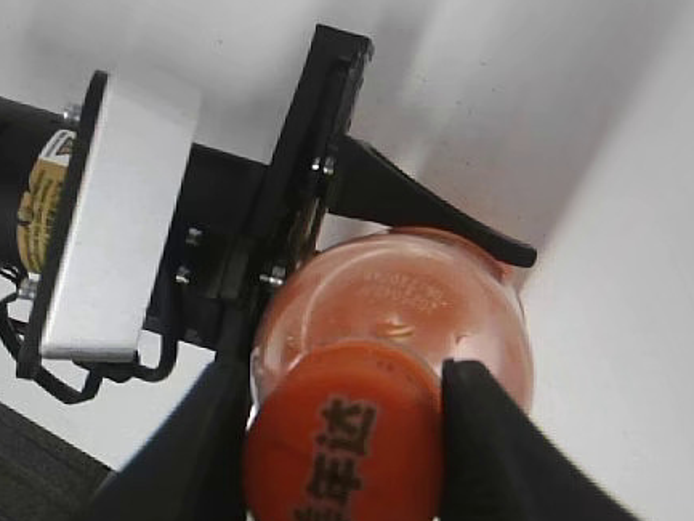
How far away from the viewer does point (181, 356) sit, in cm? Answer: 37.8 cm.
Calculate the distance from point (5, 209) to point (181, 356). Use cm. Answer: 14.2 cm.
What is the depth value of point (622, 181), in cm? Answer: 32.4 cm.
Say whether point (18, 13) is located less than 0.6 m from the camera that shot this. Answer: Yes.
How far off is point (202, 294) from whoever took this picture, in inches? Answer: 9.3 in.
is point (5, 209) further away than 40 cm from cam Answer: No.
